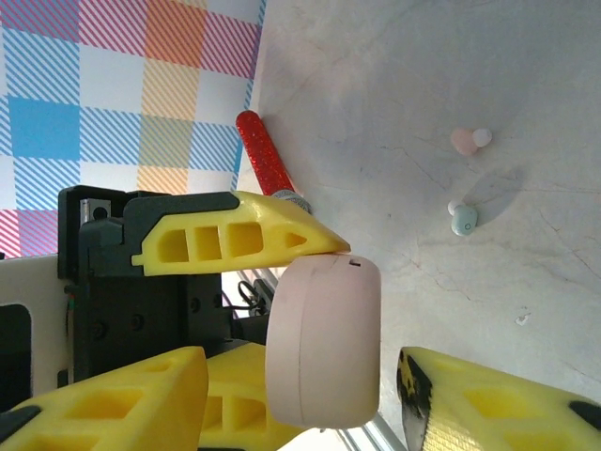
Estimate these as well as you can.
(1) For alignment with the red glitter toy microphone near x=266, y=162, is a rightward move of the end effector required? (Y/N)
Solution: N.
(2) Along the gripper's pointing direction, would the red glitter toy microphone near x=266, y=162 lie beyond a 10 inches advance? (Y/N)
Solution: Y.
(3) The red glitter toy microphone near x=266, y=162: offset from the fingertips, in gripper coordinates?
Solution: 1.7 inches left, 2.6 inches down and 16.1 inches forward.
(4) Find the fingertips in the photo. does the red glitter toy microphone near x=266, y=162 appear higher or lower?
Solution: Higher.
